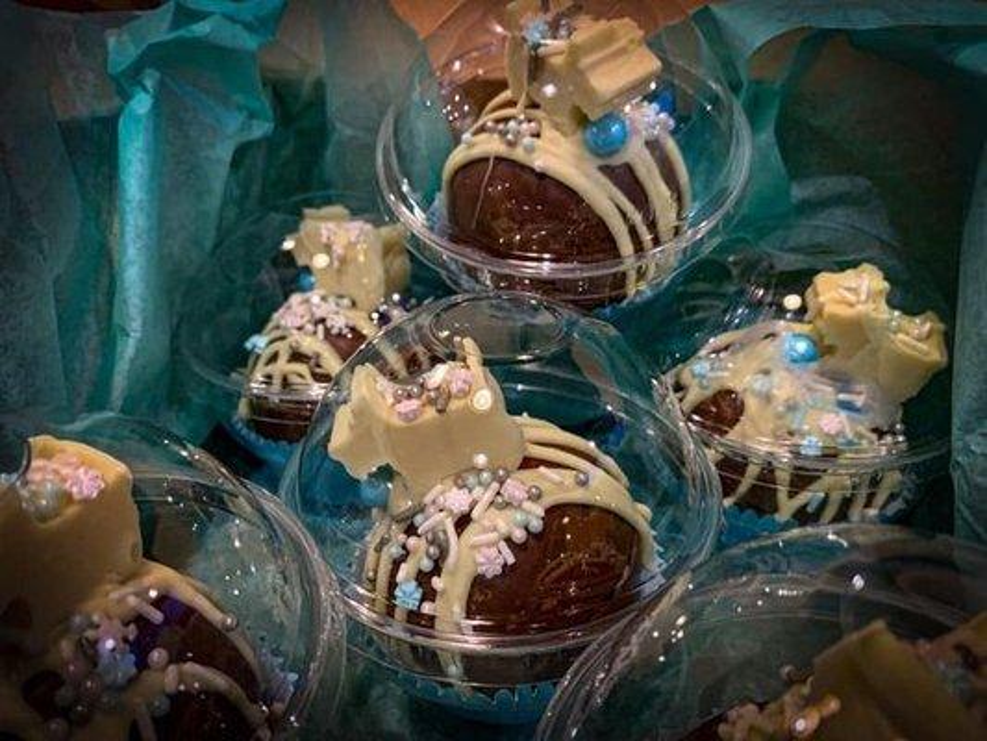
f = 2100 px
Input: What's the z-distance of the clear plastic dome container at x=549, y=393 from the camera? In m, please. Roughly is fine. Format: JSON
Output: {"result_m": 0.46}
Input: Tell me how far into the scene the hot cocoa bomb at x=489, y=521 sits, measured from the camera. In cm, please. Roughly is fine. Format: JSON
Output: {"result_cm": 42}
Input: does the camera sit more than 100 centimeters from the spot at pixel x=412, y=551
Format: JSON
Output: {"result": false}
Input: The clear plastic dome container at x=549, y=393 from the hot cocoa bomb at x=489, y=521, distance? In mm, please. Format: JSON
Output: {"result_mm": 53}
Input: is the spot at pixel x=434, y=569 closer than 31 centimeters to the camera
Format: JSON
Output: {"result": false}
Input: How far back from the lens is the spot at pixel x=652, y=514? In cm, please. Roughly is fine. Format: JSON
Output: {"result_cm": 44}
